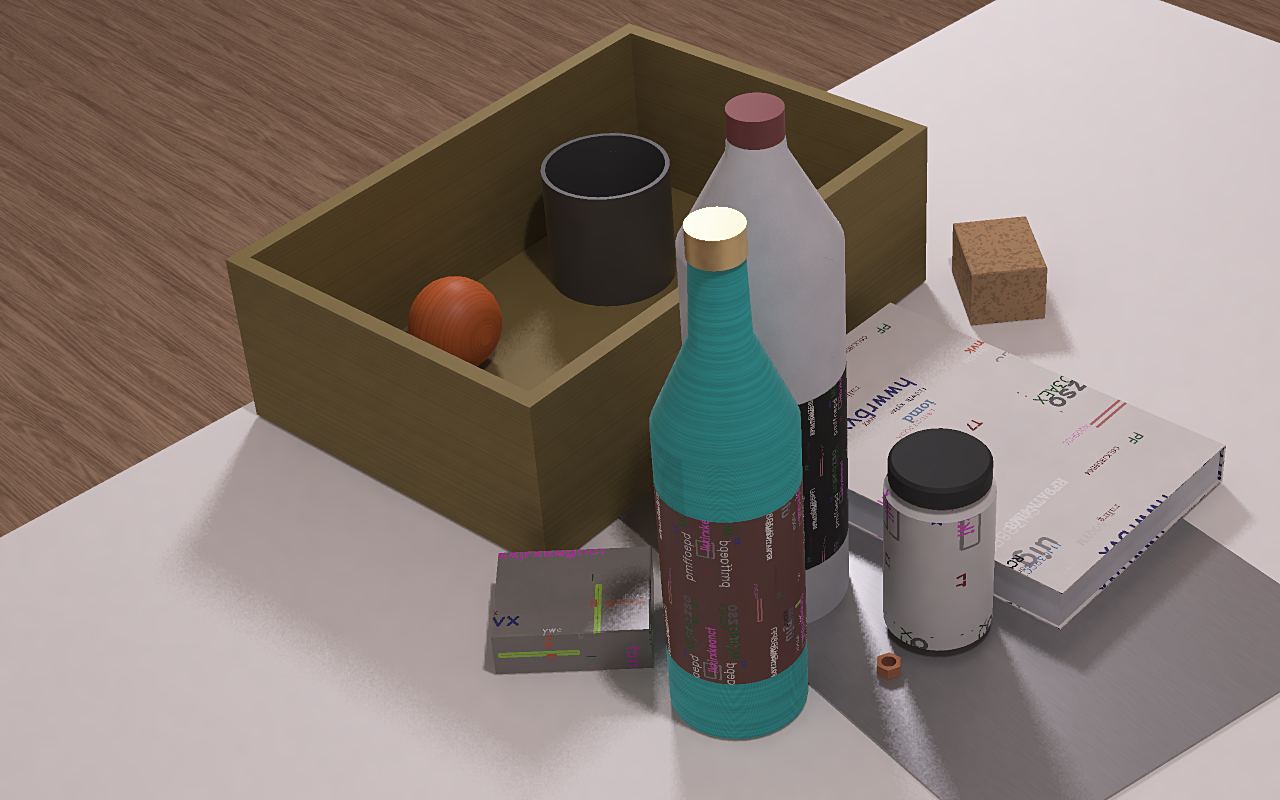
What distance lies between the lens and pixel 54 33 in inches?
133.82

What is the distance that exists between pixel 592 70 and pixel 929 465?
512 mm

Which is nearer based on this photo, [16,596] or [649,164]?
[16,596]

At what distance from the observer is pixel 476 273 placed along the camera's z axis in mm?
1596

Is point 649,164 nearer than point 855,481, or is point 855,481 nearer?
point 855,481

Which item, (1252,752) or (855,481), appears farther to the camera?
(855,481)

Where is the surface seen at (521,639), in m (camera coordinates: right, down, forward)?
(-0.065, 0.132, 1.266)

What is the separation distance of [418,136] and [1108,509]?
1898mm

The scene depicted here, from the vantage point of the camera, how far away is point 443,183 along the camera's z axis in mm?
1536

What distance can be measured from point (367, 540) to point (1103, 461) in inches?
17.39

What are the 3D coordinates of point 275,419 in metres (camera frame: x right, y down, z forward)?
(-0.235, 0.013, 1.480)

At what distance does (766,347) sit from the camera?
1.18 m

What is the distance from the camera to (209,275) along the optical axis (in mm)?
2836

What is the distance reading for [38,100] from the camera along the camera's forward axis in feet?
10.61

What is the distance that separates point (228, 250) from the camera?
288.0 centimetres

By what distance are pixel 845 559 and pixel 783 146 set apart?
0.27m

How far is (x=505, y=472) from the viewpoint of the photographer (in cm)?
132.7
